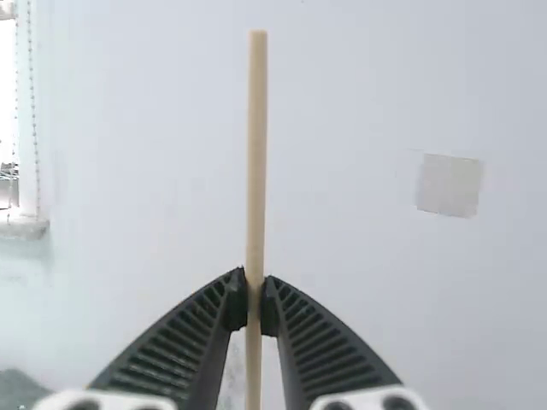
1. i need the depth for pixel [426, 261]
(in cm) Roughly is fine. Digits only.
45
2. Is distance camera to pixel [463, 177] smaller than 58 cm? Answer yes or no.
yes
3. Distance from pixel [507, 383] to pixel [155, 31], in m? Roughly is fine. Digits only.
0.60
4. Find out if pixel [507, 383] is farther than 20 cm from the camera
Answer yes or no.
yes
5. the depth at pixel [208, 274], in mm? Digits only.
541
